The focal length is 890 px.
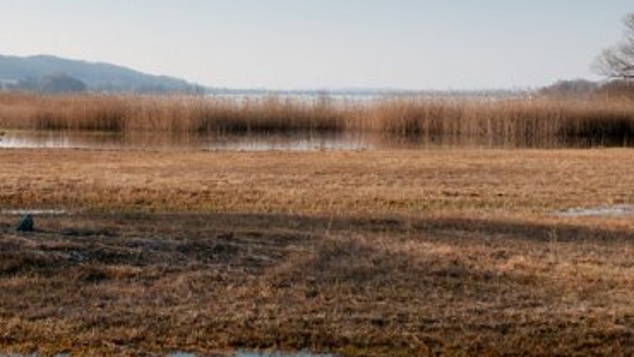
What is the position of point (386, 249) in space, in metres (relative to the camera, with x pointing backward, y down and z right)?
(-11.06, 0.88, 0.86)

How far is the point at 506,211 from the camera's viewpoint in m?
15.4

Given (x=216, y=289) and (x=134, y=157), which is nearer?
(x=216, y=289)

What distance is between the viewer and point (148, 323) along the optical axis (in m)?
7.95

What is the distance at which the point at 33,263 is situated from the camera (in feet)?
32.3

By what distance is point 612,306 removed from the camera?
8.57m

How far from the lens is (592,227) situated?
13255mm

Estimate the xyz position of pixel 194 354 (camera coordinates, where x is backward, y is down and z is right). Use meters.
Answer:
(-7.23, 1.41, -0.99)

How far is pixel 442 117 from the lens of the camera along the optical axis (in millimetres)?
39739

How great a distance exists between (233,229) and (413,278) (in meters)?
3.52

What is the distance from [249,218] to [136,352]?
6.64 meters

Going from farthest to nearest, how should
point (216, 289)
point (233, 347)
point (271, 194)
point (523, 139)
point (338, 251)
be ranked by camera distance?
point (523, 139) → point (271, 194) → point (338, 251) → point (216, 289) → point (233, 347)

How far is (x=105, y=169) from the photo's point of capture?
72.5ft

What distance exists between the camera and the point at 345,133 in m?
40.8

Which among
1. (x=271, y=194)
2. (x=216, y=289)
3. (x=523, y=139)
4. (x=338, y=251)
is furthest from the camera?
(x=523, y=139)

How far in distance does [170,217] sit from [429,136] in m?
26.0

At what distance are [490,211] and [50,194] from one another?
26.6ft

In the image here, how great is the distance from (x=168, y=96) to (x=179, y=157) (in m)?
17.3

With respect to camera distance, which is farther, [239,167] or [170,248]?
[239,167]

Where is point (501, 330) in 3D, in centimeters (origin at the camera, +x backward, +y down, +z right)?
(-787, 133, 162)

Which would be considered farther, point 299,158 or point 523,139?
point 523,139

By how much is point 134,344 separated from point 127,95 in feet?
120

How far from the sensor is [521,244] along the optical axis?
11.7 metres
